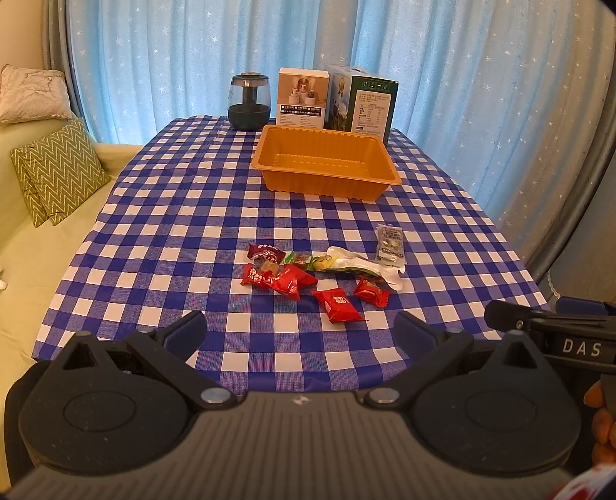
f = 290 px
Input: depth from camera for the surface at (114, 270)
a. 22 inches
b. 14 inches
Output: b.
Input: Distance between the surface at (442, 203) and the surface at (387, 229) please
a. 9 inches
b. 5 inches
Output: a.
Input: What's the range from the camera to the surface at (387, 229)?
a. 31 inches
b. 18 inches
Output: b.
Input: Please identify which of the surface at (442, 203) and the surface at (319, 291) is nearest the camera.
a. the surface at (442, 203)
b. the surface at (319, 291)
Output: b.
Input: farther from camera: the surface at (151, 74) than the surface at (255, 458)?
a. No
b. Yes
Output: b.
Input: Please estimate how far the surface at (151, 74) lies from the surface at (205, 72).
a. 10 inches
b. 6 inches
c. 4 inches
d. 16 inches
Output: a.
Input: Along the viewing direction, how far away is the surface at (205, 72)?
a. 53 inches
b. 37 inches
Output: b.
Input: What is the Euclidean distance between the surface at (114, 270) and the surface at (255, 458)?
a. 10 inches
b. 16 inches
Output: b.
